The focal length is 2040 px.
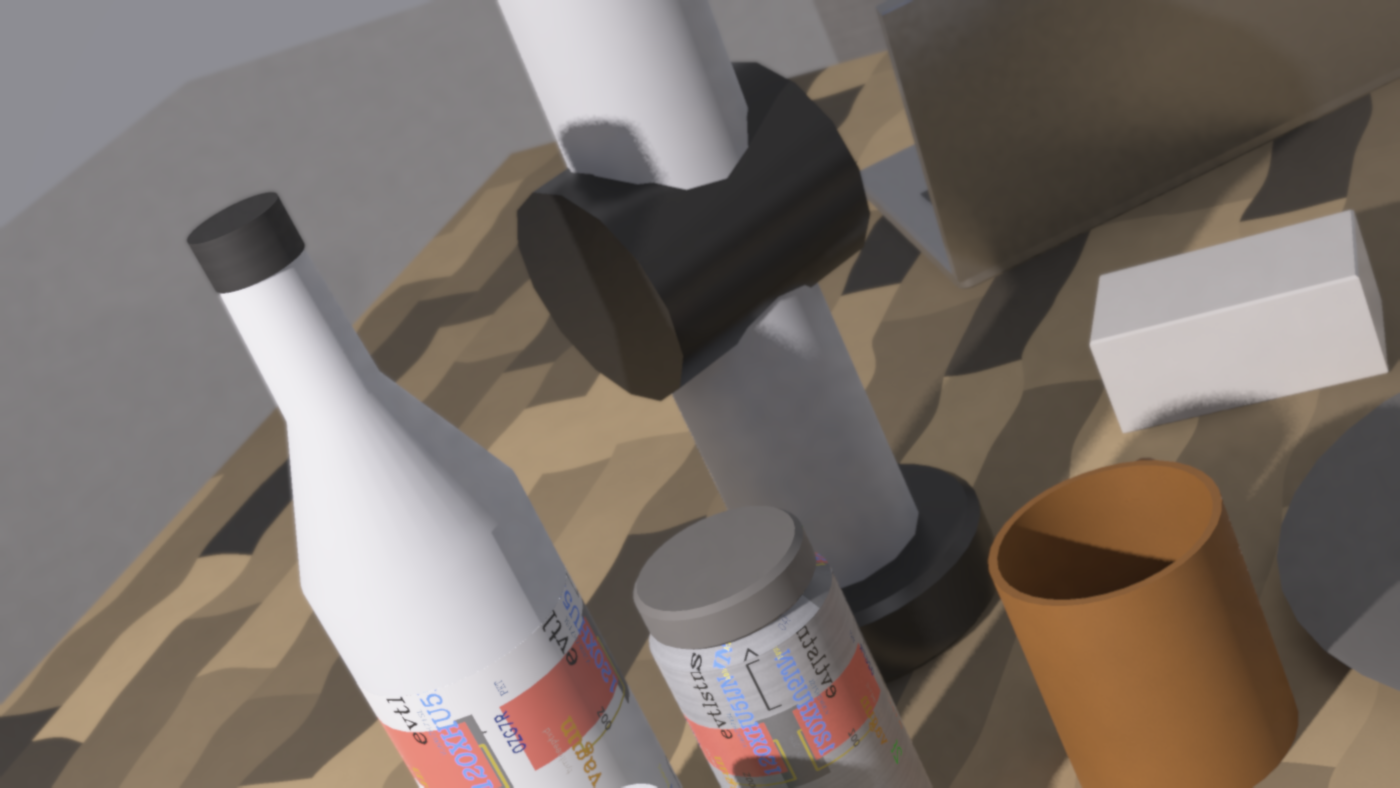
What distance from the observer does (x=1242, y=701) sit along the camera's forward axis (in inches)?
25.78

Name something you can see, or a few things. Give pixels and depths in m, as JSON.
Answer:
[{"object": "block", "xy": [1239, 323], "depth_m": 0.846}, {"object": "laptop", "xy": [1098, 108], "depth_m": 1.020}]

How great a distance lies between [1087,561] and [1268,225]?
353 mm

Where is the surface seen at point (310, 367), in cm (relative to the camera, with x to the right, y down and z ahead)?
(-11.5, -0.8, 60.3)

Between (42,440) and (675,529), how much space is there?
327.7cm

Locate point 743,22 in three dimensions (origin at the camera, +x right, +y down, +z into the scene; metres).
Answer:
(0.096, -0.823, 4.513)

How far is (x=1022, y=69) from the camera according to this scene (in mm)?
985

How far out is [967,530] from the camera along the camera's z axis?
80.7 centimetres

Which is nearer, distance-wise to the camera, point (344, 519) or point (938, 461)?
point (344, 519)

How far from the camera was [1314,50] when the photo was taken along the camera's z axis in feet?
3.432

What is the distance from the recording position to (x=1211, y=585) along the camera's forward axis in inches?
25.15

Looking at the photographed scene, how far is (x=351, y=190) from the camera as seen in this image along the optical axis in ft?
15.253

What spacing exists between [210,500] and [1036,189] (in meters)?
0.551

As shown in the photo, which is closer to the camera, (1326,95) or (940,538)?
(940,538)

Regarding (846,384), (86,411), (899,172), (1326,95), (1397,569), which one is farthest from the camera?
(86,411)

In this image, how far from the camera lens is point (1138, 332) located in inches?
33.83

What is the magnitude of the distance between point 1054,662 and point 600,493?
1.401 feet

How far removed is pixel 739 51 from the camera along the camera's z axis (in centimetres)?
433.2
